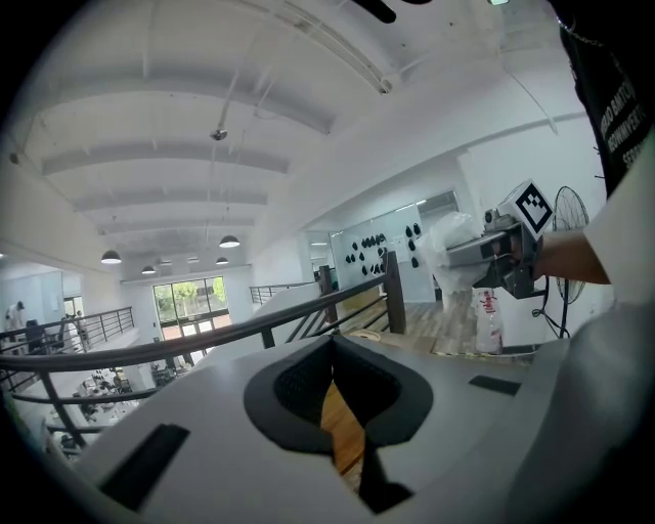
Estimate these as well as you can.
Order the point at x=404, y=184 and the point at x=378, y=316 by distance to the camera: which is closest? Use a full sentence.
Between the point at x=378, y=316 and the point at x=404, y=184, the nearer to the camera turns out to be the point at x=378, y=316.

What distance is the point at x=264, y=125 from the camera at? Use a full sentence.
The distance between the lens and the point at x=264, y=125 is 2.01 m.

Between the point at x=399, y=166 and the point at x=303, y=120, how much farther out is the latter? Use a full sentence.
With the point at x=399, y=166 set to zero depth, the point at x=303, y=120 sits at 0.30 m.

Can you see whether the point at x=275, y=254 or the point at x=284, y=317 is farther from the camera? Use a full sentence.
In terms of distance to the camera, between the point at x=275, y=254 and the point at x=284, y=317 the larger belongs to the point at x=275, y=254.

